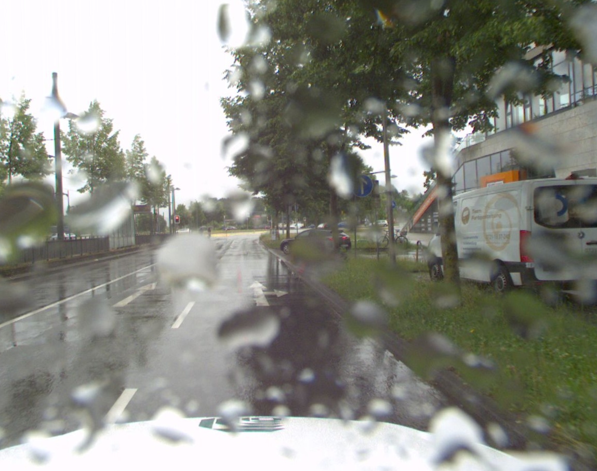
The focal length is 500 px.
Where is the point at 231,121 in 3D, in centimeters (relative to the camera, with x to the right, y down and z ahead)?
(-261, -417, 1839)

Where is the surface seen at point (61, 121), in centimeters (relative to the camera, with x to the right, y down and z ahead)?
(-1108, -524, 2198)

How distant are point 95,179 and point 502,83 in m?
23.6

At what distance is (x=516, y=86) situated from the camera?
7.37 m

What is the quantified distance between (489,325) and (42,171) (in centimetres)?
1665

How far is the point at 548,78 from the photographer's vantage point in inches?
302

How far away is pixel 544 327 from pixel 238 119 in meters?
14.0

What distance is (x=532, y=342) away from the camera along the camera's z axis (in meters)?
5.12

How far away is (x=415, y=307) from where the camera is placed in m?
8.03

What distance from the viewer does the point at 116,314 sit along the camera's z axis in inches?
360

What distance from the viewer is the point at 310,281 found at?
14.5 m

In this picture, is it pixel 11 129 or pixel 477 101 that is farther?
pixel 11 129

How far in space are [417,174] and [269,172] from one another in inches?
990

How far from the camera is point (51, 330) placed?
2187cm

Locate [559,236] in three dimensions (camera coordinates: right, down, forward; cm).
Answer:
(455, 0, 974)

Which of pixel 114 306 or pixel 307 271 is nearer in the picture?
pixel 114 306

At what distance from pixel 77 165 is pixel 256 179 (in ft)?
53.1

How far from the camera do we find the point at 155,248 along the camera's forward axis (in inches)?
1586

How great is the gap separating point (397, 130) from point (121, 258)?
59.5 feet

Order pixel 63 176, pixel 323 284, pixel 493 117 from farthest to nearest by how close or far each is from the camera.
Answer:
1. pixel 63 176
2. pixel 323 284
3. pixel 493 117

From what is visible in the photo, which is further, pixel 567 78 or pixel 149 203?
pixel 149 203

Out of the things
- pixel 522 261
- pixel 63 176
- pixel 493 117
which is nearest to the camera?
pixel 522 261

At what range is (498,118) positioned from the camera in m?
10.6
